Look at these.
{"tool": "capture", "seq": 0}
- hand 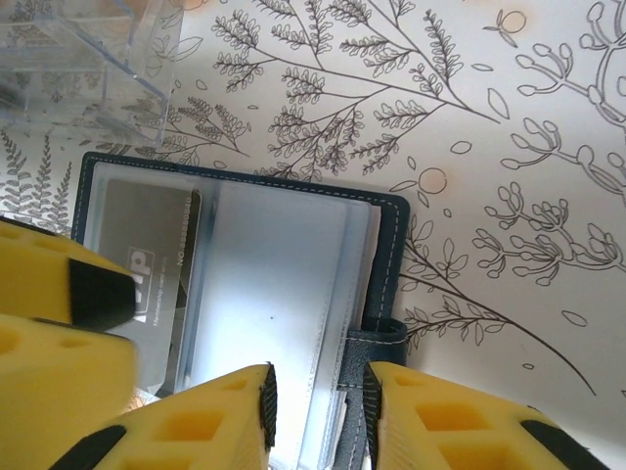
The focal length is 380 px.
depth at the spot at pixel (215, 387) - 0.08 m
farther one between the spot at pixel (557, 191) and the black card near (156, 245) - The black card near (156, 245)
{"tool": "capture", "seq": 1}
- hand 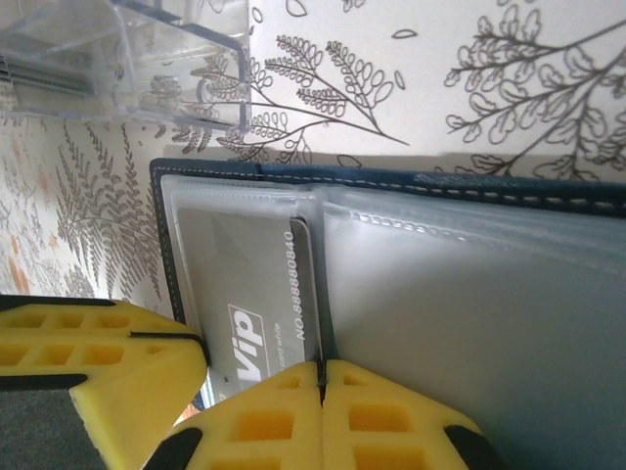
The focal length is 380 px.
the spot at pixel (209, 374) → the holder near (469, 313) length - 0.10 m
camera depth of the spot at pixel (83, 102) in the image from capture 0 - 0.19 m
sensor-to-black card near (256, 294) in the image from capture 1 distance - 0.10 m
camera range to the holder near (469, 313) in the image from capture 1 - 0.06 m
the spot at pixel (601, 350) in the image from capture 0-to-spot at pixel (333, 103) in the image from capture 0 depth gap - 0.03 m
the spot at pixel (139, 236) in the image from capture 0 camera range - 0.16 m
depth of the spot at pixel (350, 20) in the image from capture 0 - 0.14 m
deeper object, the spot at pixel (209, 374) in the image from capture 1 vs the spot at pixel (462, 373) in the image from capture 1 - The spot at pixel (209, 374) in the image from capture 1
